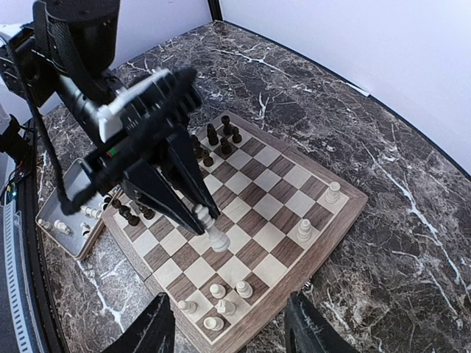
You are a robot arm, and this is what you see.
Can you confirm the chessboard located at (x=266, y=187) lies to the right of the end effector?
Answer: yep
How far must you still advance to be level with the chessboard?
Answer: roughly 24.4 cm
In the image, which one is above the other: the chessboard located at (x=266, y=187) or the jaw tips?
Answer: the chessboard located at (x=266, y=187)
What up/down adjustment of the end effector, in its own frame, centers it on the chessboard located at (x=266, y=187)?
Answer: 7.4 cm down
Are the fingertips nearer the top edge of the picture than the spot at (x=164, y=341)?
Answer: yep
